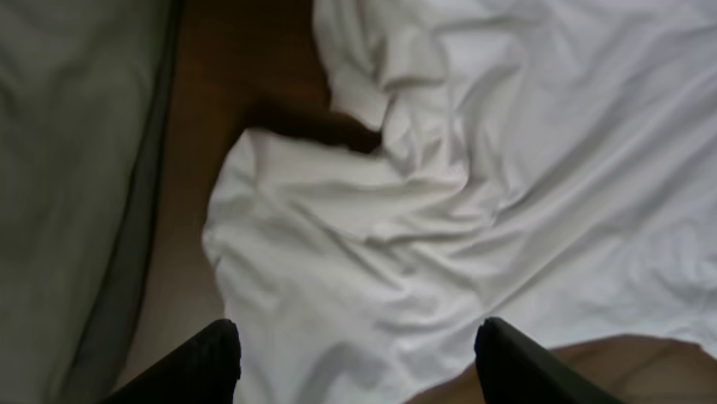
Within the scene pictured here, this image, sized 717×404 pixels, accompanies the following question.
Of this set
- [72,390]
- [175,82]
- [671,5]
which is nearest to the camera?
[72,390]

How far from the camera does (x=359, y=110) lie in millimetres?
257

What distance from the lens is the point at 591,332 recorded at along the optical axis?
0.35 metres

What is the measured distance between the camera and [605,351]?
359 mm

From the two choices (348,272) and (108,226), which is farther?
(348,272)

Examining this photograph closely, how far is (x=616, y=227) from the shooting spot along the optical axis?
354mm

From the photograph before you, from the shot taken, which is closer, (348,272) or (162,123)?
(162,123)

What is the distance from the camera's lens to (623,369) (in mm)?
366

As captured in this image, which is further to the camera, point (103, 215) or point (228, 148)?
point (228, 148)

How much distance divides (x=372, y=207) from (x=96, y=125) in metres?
0.17

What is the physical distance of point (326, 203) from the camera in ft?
0.90

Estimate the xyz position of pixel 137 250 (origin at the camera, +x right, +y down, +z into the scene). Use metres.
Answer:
(-0.131, 0.029, 0.231)

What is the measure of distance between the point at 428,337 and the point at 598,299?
0.17m

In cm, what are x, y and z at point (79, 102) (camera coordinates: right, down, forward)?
(-14.4, -5.1, 20.0)

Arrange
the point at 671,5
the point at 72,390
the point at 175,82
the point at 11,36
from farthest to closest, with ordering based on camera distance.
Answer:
the point at 671,5 → the point at 175,82 → the point at 72,390 → the point at 11,36

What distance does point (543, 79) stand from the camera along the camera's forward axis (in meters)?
0.32

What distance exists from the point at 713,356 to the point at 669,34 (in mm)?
325

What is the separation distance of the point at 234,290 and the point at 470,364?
0.653ft

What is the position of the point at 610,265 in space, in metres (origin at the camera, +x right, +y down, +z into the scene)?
(0.231, 0.058, 0.354)

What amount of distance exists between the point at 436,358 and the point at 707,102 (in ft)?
1.19

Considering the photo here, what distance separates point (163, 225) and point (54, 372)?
0.10 m

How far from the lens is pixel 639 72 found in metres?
0.35

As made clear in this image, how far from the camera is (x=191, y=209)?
25.8 cm
